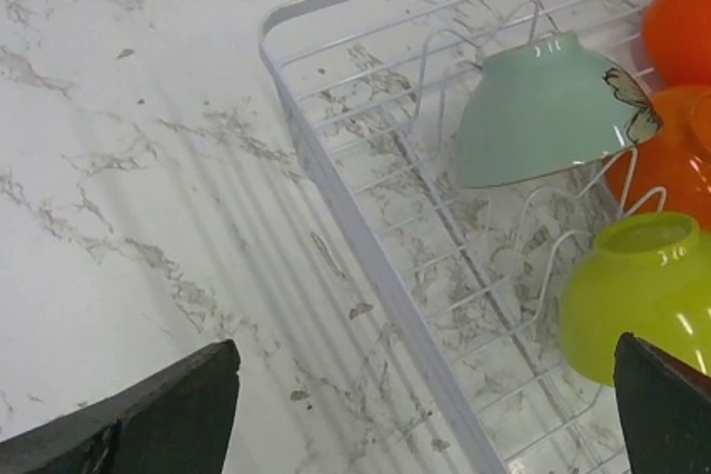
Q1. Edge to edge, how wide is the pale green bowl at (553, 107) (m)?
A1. Approx. 0.095m.

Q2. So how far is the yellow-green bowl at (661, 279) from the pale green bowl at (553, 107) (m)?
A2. Approx. 0.101m.

